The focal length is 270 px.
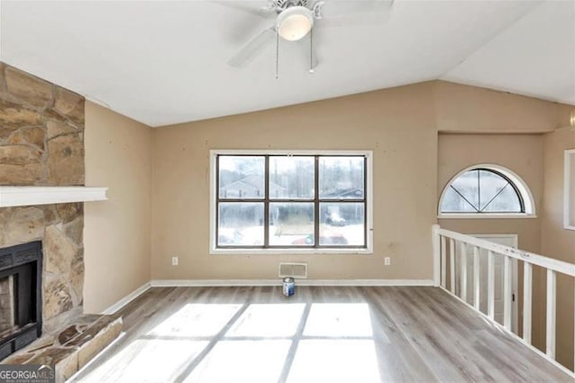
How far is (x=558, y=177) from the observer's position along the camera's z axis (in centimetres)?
417

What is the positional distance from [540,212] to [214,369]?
520cm

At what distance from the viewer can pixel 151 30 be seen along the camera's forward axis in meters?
1.86

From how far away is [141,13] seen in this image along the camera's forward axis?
1.69 m

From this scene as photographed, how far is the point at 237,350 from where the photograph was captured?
2.43 m

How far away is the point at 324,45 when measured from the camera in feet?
8.12

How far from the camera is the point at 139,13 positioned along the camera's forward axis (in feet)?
5.55

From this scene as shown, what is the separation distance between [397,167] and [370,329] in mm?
2355

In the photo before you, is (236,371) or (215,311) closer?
(236,371)

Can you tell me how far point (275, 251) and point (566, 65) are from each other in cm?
427

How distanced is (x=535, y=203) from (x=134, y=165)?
19.8 ft

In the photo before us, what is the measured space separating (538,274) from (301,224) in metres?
3.80

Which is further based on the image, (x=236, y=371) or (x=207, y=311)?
(x=207, y=311)

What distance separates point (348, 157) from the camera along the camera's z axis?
421 cm

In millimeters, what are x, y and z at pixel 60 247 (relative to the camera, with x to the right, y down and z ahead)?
(-2083, 513, 2513)

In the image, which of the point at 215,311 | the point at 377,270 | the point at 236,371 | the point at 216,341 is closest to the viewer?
the point at 236,371

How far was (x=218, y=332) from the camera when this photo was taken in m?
2.70

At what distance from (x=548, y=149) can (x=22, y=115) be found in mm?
6557

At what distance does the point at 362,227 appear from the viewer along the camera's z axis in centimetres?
421

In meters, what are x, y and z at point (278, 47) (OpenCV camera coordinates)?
(-0.07, -1.11, 2.10)

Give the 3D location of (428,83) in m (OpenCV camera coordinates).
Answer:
(2.12, -1.63, 4.11)

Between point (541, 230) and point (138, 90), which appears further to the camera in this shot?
point (541, 230)

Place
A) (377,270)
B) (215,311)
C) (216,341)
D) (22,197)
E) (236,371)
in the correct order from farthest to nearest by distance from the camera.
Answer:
(377,270) > (215,311) > (216,341) > (236,371) > (22,197)
